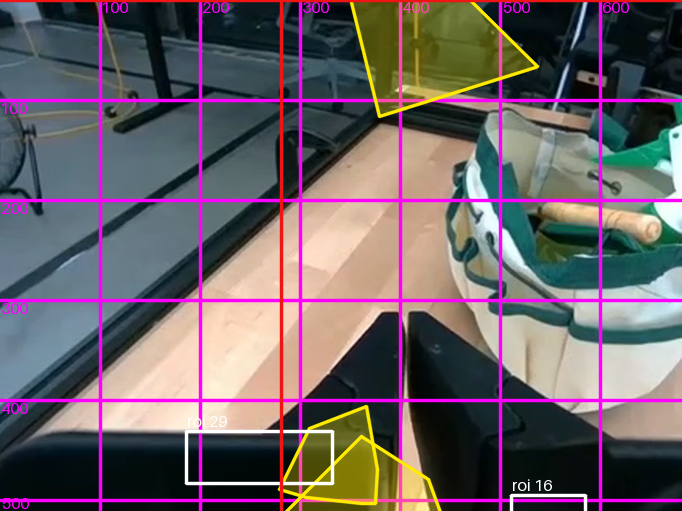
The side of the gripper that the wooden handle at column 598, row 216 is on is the right.
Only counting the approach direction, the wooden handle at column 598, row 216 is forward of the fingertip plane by 20.2 cm.
